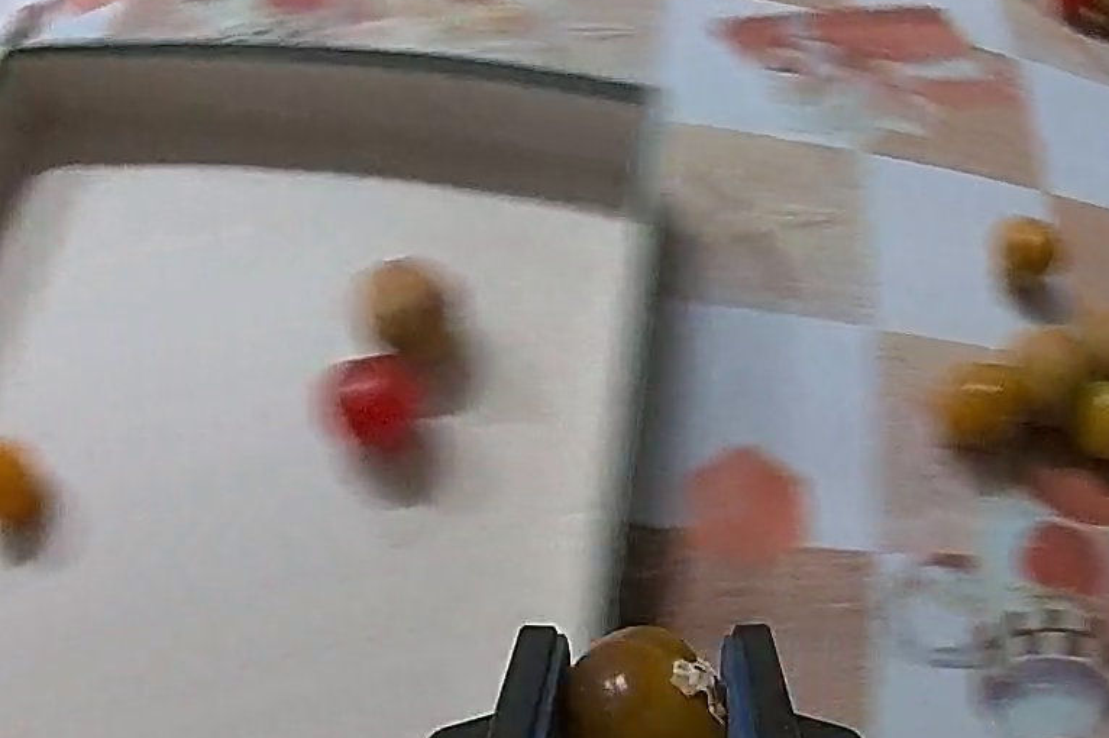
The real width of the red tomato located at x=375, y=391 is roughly 0.022m.
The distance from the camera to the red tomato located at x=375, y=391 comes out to 0.193m.
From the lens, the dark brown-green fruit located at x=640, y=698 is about 0.110m away.
